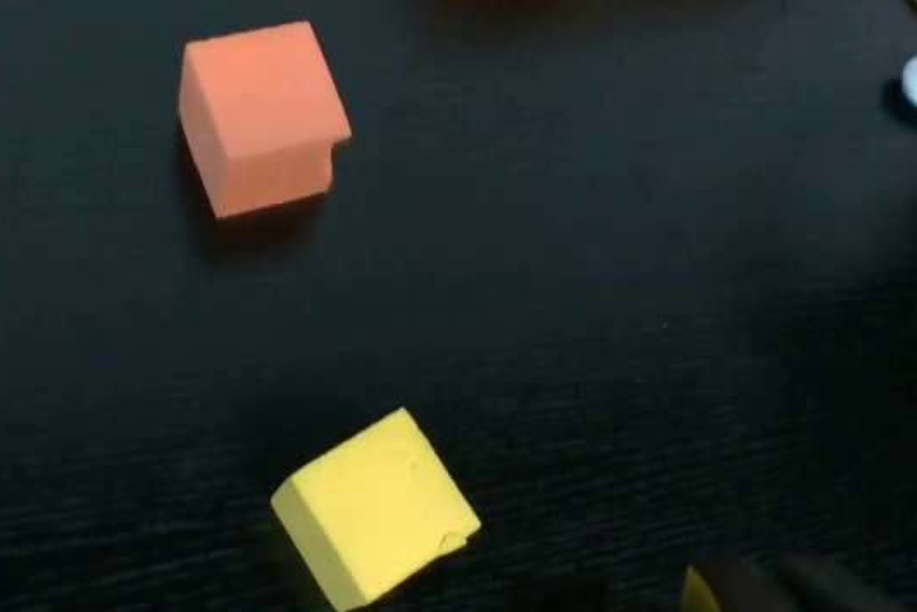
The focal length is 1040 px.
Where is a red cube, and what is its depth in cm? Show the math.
Location: (264, 116)
Edge pixels: (243, 32), (284, 202)
Span in the image = √((284 − 243)² + (202 − 32)²) = 175 px
Real span ≈ 5.0 cm
Distance from the camera = focal length × real span / span in the image = 1040 × 5.0 / 175 = 29.7 cm
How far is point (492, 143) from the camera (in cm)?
34.6
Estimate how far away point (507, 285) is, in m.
0.330
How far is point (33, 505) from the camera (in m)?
0.277
